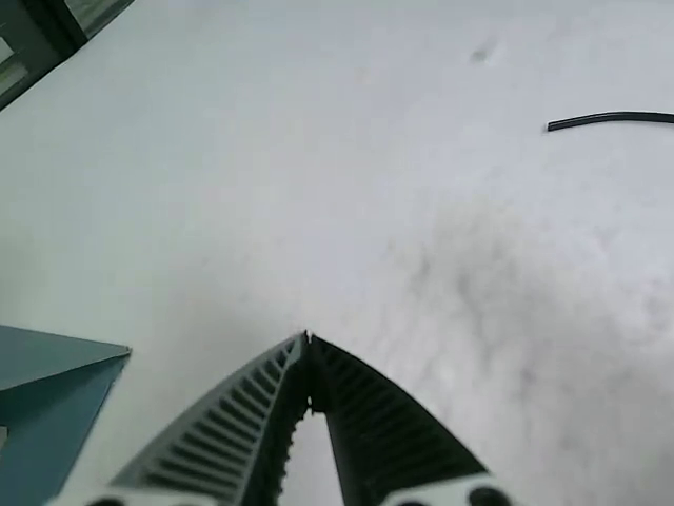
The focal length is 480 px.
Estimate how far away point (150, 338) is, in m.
0.21
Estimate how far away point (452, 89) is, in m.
0.27
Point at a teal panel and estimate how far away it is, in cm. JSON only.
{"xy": [52, 391], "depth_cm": 20.6}
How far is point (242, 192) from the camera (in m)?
0.25
